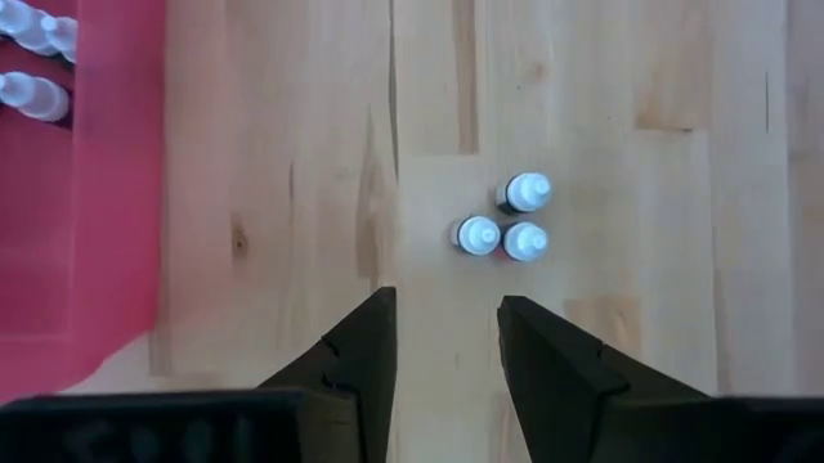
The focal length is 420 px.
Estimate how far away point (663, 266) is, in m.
0.229
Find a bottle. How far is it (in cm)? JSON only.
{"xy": [522, 194], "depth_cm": 18.6}
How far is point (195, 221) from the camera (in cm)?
21.5
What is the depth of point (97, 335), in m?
0.164
